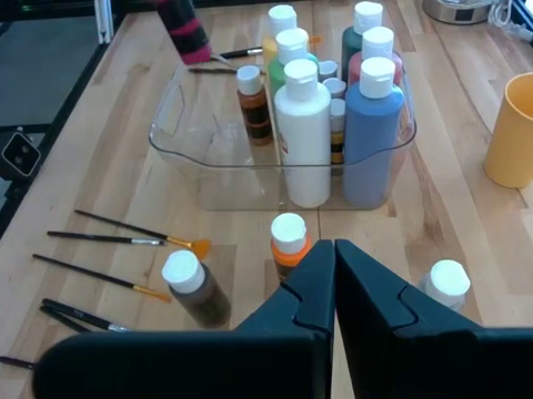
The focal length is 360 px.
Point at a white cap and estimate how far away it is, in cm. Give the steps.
Location: (182, 270)
Endpoints: (169, 256), (199, 287)
Span in the image = sqrt((199 - 169)^2 + (287 - 256)^2) = 43 px
Real span ≈ 3.2 cm
Depth = focal length * real span / span in the image = 360 * 3.2 / 43 = 26.8 cm
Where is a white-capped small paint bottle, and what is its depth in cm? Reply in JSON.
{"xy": [444, 284], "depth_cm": 24.3}
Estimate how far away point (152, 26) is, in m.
0.678
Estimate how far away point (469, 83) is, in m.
0.526
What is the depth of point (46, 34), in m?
2.316
